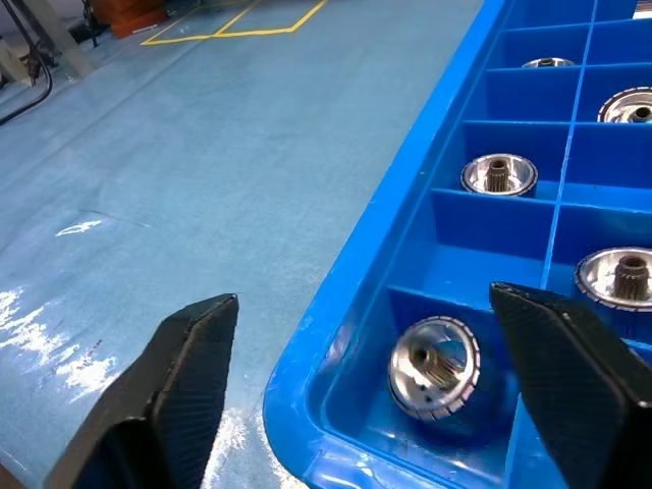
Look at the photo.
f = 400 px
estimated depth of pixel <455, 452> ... 14.2 cm
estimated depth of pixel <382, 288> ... 14.7 cm
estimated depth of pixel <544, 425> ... 8.0 cm
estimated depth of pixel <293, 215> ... 26.6 cm
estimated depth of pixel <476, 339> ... 14.0 cm
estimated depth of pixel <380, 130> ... 31.0 cm
